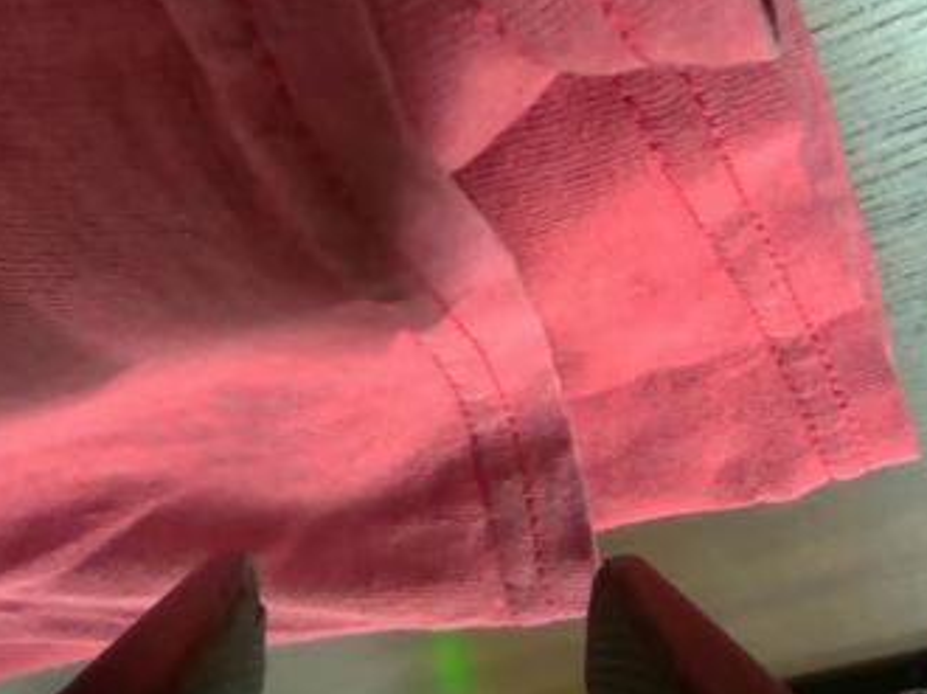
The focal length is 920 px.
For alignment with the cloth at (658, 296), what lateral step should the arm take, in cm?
right by 3.1
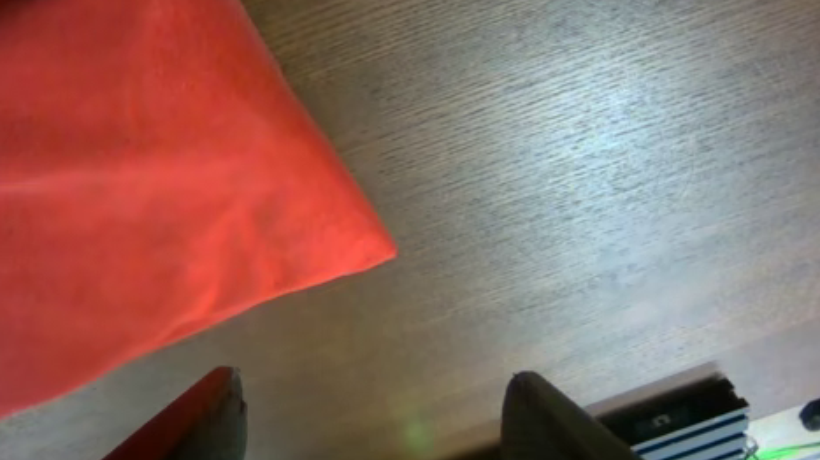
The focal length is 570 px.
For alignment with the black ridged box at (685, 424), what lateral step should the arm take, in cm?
right by 19.0
